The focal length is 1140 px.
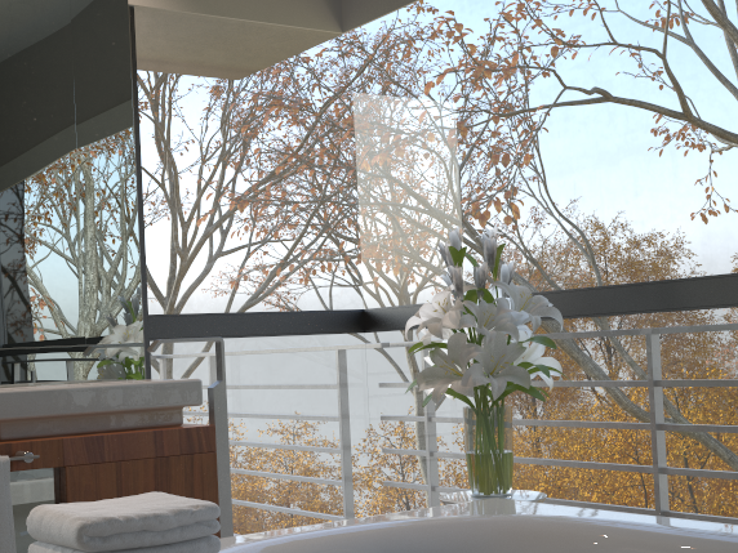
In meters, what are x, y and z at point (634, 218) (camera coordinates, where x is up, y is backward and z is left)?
(0.27, -5.56, -1.24)

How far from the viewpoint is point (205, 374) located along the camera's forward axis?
652 cm

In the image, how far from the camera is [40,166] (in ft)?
12.3

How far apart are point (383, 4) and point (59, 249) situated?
5.13ft

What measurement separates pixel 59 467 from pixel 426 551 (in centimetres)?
120

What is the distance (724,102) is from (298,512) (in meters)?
5.56

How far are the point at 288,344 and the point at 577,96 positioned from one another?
2.28 metres

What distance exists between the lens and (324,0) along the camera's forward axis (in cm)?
455

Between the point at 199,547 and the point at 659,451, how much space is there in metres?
5.35

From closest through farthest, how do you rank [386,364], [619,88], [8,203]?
1. [8,203]
2. [619,88]
3. [386,364]

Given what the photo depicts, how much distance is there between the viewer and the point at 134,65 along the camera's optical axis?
4032 mm

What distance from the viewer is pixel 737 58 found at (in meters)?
17.3

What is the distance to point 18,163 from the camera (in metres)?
3.70

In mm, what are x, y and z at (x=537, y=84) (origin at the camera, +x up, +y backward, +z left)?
(1012, -6209, -881)

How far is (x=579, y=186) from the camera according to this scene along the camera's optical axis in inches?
230

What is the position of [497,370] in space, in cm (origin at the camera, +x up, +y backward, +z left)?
(-27, -328, -36)

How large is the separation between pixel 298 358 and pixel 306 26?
293cm

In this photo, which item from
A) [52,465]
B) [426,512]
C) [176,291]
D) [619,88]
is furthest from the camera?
[176,291]

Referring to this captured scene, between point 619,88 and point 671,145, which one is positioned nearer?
point 671,145

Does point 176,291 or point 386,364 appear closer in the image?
point 386,364

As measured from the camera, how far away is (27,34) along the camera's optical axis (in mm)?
3754

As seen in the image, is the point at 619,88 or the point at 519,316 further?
the point at 619,88

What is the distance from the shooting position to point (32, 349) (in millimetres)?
3689
